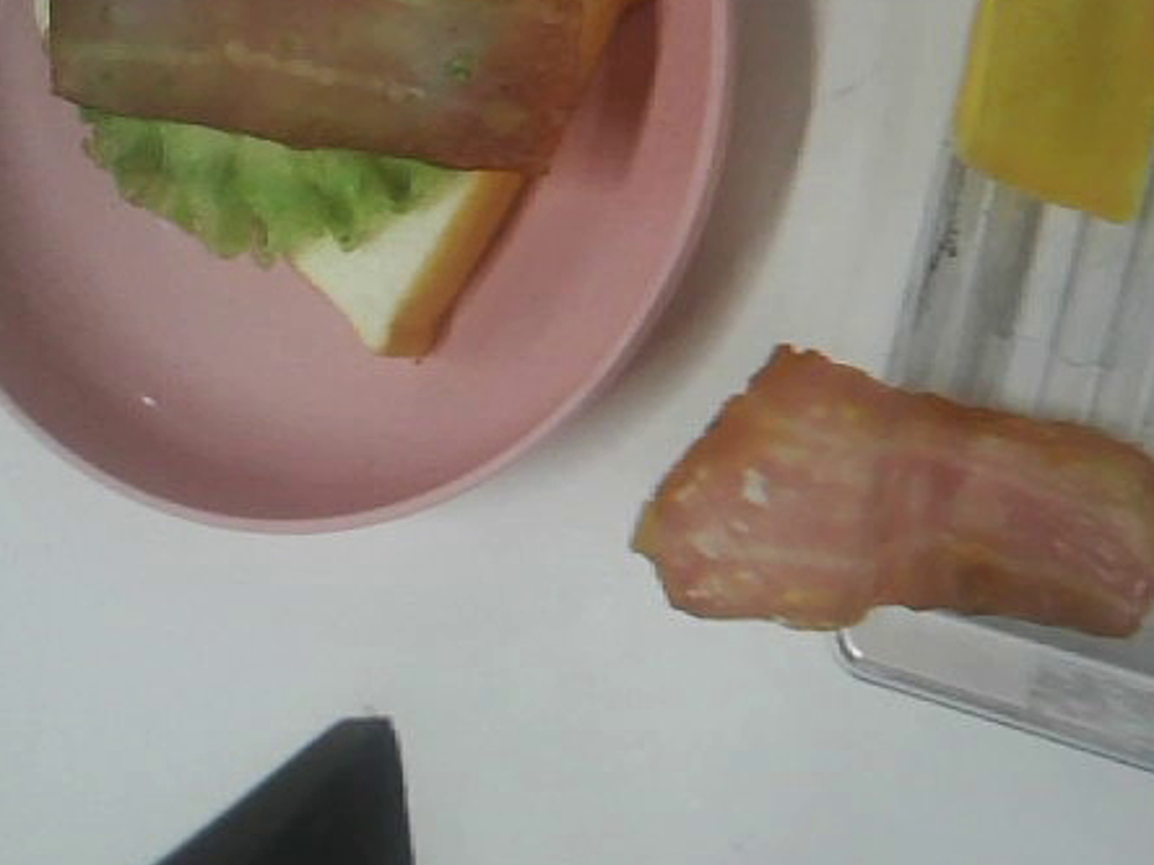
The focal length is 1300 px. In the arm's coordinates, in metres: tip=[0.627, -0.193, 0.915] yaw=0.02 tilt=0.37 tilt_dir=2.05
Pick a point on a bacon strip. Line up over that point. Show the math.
Bacon strip: at (287, 40)
Where the gripper would land: (862, 607)
Offset right in the picture ≈ -0.126 m
Offset up in the picture ≈ 0.113 m
Picture right, in the arm's axes = (cos(yaw), sin(yaw)) = (cos(0.02), sin(0.02)) = (1.000, 0.020)
Picture up, in the arm's axes = (-sin(yaw), cos(yaw)) = (-0.020, 1.000)
Move = offset right × picture right + offset up × picture up = -0.126 × (1.000, 0.020) + 0.113 × (-0.020, 1.000) = (-0.128, 0.110) m
New position = tip + move = (0.627, -0.193) + (-0.128, 0.110) = (0.499, -0.083) m
Length of the move = √((-0.128)² + 0.110²) = 0.169 m
Lined up to begin with (within 0.02 m)? 0.169 ≥ 0.02, so no
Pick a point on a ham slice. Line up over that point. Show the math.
Ham slice: at (835, 494)
Where the gripper would land: (862, 607)
Offset right in the picture ≈ -0.005 m
Offset up in the picture ≈ 0.020 m
Picture right, in the arm's axes = (cos(yaw), sin(yaw)) = (cos(0.02), sin(0.02)) = (1.000, 0.020)
Picture up, in the arm's axes = (-sin(yaw), cos(yaw)) = (-0.020, 1.000)
Move = offset right × picture right + offset up × picture up = -0.005 × (1.000, 0.020) + 0.020 × (-0.020, 1.000) = (-0.005, 0.020) m
New position = tip + move = (0.627, -0.193) + (-0.005, 0.020) = (0.622, -0.173) m
Length of the move = √((-0.005)² + 0.020²) = 0.021 m
Lined up to begin with (within 0.02 m)? 0.021 ≥ 0.02, so no
